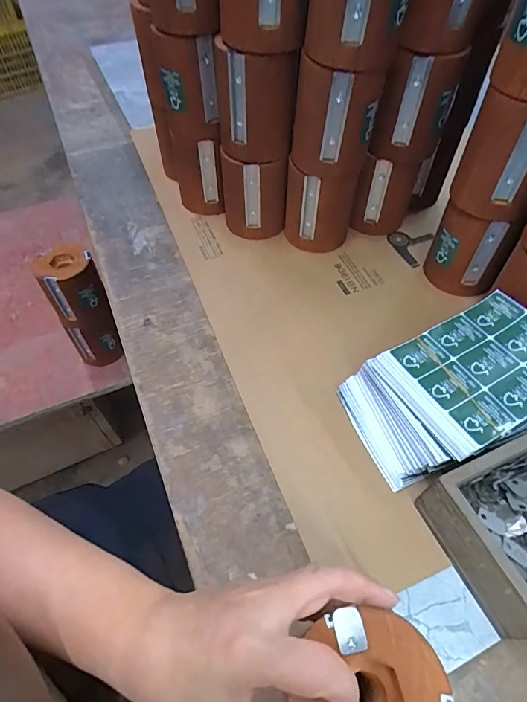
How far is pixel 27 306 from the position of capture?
2.693 ft

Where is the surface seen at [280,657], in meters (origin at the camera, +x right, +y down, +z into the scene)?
(0.008, 0.138, 0.190)

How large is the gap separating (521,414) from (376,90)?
30.7cm

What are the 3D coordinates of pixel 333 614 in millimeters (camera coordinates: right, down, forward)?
(37, 140, 223)

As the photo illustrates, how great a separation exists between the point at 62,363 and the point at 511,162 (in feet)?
2.288

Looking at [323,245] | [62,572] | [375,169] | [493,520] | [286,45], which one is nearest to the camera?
[62,572]

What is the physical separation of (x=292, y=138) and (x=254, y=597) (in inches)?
16.61

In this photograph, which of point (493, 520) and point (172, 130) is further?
point (172, 130)

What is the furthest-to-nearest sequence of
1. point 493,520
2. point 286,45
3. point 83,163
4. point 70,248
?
1. point 83,163
2. point 70,248
3. point 286,45
4. point 493,520

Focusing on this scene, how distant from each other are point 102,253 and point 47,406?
0.287 meters

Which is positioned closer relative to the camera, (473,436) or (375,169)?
(473,436)

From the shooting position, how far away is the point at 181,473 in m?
0.370

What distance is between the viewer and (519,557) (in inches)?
11.28

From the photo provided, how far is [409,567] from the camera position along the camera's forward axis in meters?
0.316

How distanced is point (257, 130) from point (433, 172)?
24.2 cm

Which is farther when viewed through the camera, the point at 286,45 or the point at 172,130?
the point at 172,130

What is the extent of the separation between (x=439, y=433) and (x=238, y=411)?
0.592 ft

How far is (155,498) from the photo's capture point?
1.354 feet

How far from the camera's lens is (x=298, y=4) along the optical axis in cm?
36.4

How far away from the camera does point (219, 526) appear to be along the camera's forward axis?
344mm

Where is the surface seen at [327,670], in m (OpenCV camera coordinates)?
(0.028, 0.142, 0.187)

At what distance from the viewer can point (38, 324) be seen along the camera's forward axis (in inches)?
31.07

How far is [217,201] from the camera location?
21.65 inches
